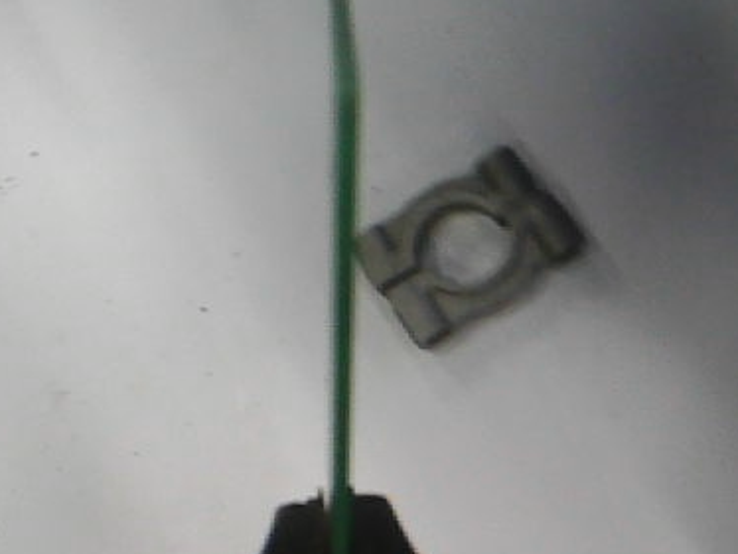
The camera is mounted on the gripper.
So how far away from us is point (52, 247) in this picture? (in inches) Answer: 12.7 in
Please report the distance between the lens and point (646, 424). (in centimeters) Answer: 25.2 cm
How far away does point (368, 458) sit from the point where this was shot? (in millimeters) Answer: 272 mm
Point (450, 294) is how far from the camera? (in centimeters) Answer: 26.5 cm
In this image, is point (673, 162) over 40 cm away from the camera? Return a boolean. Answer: false
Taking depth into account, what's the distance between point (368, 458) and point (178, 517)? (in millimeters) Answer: 61 mm
